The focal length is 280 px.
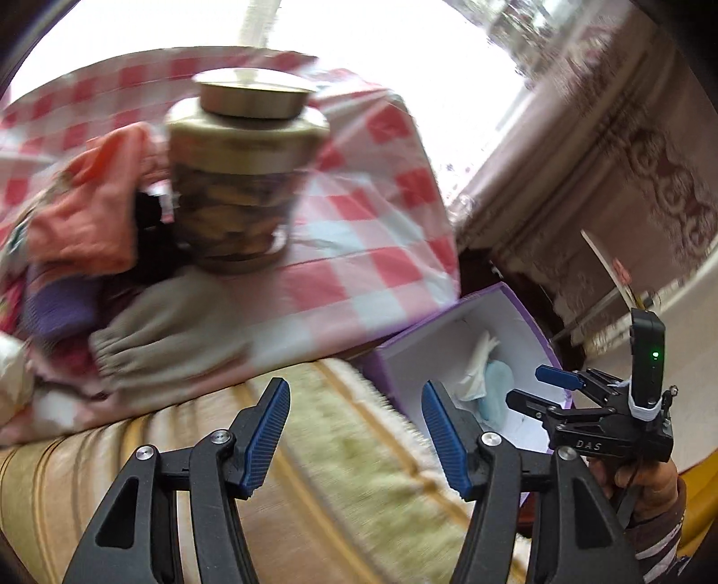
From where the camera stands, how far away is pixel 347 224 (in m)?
0.34

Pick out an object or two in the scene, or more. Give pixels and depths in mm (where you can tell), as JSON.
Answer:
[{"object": "orange cloth", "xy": [94, 202]}, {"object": "metal lid", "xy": [247, 171], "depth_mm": 163}, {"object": "striped cushion", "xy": [341, 472]}]

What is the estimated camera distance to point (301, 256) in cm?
28.4

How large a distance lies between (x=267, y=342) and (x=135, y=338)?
11.0cm

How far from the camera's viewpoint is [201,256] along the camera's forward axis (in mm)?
218

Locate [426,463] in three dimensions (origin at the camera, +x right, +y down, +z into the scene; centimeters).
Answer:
(4.7, 9.9, 15.4)

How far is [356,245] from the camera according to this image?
0.32 m

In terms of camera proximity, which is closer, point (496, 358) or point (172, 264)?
point (172, 264)

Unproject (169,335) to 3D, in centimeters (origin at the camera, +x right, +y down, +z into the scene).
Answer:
(-14.0, 2.0, 17.6)

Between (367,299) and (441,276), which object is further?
(441,276)

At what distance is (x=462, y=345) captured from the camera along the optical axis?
41.8cm

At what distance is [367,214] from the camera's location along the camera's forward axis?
1.196 feet

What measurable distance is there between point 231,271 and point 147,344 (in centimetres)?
10.4

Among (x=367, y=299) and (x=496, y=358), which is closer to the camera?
(x=367, y=299)

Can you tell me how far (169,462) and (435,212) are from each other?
41.0 centimetres

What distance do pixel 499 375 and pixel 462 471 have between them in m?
0.41

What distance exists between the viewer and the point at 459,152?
1016 mm

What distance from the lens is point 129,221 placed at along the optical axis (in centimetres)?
14.4
